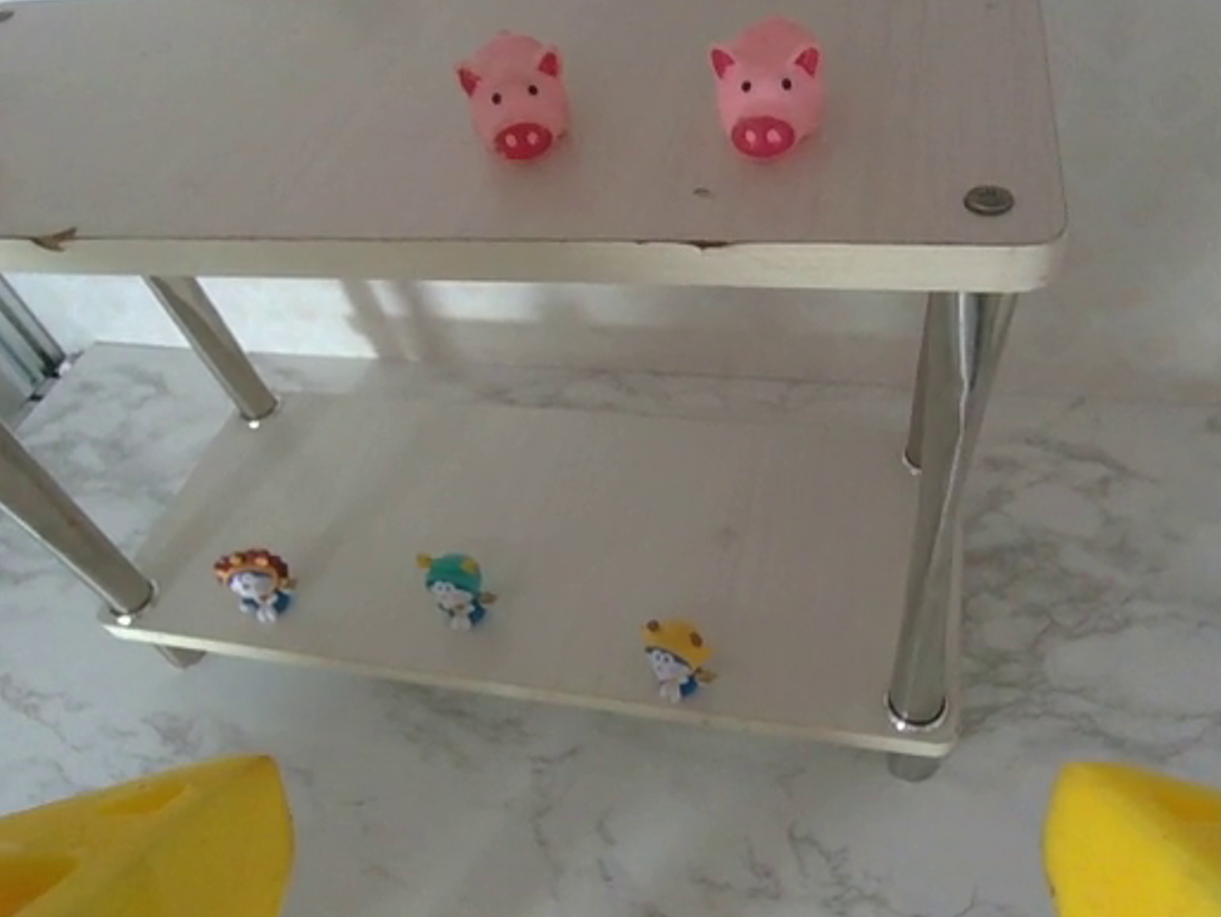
| depth at the top board | 0.33 metres |
| the pink toy seen at (768, 84) breadth | 0.03 metres |
| camera depth of the pink toy seen at (768, 84) | 0.26 metres |
